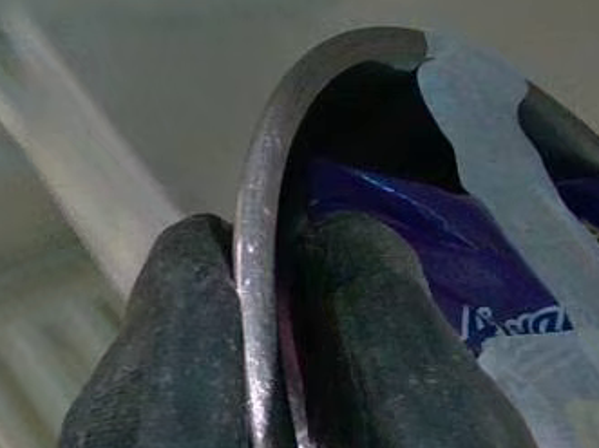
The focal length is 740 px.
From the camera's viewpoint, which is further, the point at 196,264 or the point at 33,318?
the point at 33,318

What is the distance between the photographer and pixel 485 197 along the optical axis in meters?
0.131

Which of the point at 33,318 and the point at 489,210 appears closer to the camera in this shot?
the point at 489,210

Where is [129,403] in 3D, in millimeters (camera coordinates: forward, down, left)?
(60, 15, 14)

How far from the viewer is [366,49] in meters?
0.131

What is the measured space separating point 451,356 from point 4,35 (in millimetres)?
232

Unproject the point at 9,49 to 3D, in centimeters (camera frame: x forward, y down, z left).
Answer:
(24.7, -6.2, 10.3)

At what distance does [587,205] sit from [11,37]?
19.8 cm

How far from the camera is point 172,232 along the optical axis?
0.086 metres

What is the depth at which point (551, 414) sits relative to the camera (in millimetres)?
113

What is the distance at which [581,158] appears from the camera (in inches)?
6.34

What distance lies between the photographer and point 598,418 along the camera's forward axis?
0.378ft

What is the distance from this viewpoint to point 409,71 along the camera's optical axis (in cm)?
13.5

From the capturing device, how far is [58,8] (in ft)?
0.854

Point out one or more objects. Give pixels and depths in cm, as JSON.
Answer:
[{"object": "purple packet", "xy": [496, 309], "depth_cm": 11.8}]

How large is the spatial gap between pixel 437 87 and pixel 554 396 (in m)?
0.057

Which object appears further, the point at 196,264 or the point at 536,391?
the point at 536,391
